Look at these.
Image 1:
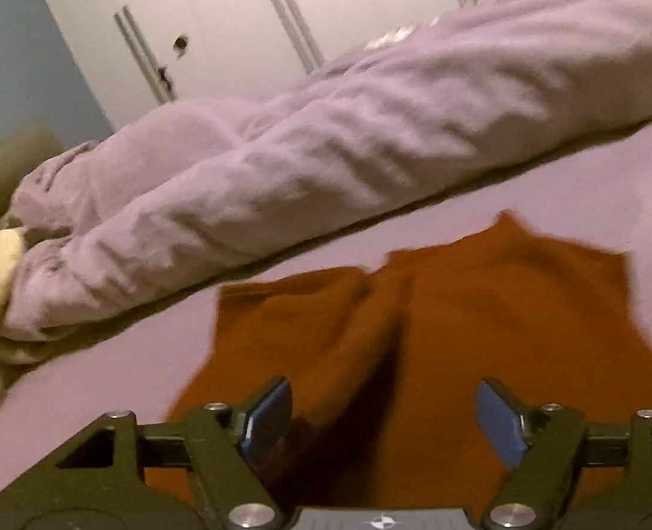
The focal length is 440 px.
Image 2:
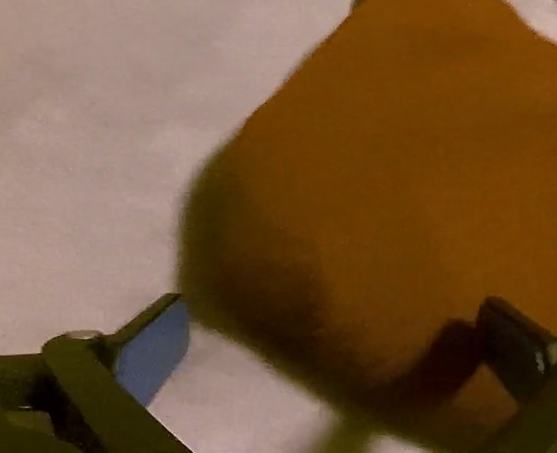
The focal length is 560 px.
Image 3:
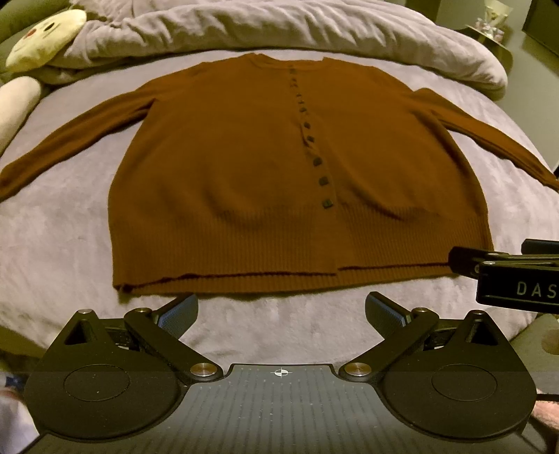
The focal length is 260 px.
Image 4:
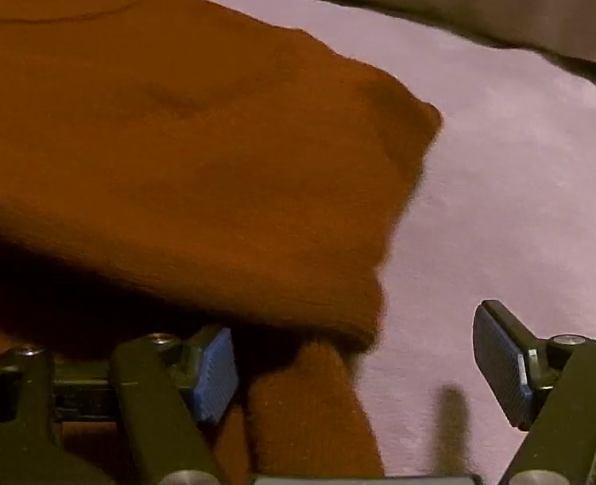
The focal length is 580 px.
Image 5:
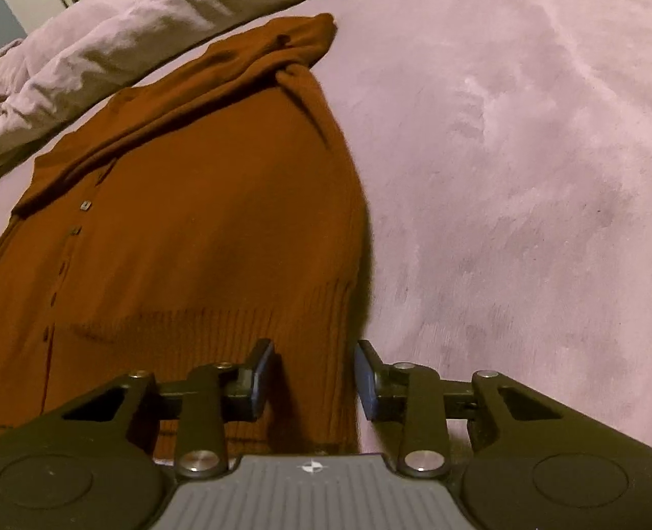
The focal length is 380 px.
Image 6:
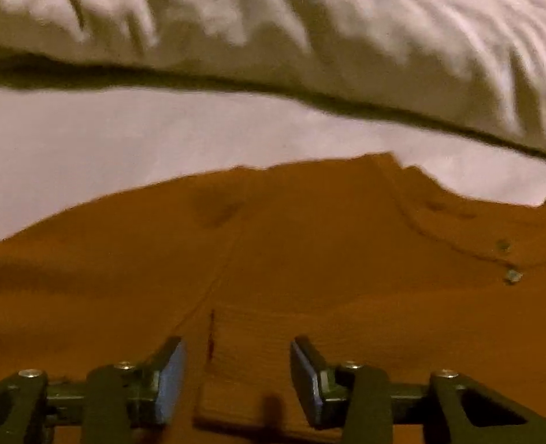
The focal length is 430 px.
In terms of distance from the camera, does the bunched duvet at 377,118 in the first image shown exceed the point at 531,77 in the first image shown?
yes
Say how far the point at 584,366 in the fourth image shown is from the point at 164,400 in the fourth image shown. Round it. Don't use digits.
six centimetres
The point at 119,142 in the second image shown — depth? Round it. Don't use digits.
eighteen centimetres
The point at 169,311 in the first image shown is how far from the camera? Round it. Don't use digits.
fifty-nine centimetres
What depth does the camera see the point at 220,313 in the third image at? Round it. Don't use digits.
twenty-one centimetres
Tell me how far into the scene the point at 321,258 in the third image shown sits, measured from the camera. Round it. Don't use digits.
twenty-four centimetres
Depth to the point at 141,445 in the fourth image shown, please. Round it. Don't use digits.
seven centimetres
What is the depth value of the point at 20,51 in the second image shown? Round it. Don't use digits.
eighteen centimetres
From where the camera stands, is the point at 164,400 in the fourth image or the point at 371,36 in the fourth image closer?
the point at 164,400 in the fourth image
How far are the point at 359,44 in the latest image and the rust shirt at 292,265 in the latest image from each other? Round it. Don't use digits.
twenty-four centimetres
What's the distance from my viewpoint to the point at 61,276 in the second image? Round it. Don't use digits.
fifteen centimetres
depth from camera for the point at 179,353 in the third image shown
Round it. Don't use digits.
seven centimetres
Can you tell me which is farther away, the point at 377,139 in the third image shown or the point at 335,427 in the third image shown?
the point at 377,139 in the third image shown
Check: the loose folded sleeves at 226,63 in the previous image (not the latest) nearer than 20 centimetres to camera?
no
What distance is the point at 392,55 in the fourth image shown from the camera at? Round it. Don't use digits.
thirty-six centimetres
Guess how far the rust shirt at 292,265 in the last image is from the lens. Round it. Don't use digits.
twenty-four centimetres
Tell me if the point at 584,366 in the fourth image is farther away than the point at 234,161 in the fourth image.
no
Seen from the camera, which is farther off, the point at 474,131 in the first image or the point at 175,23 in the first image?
the point at 175,23 in the first image
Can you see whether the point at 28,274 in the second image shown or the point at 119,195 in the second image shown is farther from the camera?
the point at 119,195 in the second image shown
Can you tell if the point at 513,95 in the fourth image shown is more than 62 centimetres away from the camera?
no
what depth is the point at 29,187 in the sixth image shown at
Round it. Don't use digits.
twenty-eight centimetres
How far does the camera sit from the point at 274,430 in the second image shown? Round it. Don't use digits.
sixteen centimetres
